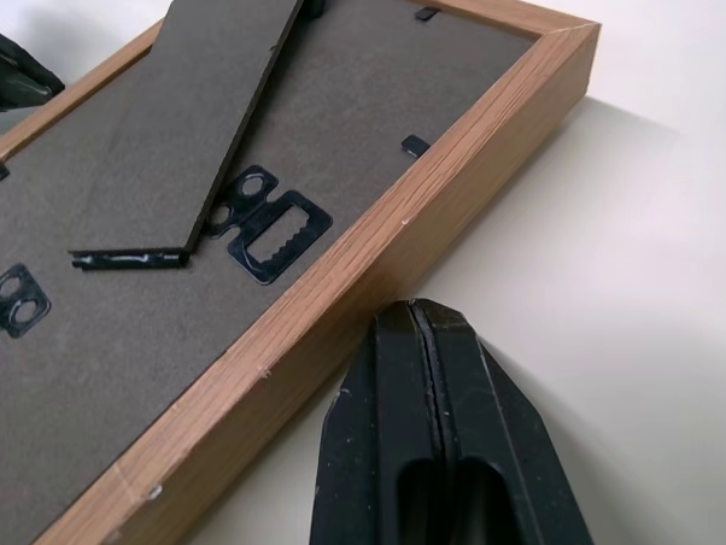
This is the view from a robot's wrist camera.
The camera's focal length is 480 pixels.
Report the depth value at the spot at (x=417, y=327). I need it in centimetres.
approximately 7.9 centimetres
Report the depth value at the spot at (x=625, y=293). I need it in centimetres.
approximately 10.0 centimetres
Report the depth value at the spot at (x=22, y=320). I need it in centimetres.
approximately 10.3 centimetres
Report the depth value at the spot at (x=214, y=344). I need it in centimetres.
approximately 8.9 centimetres
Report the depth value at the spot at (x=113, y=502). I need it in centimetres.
approximately 7.5 centimetres
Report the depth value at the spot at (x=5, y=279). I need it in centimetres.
approximately 11.2 centimetres
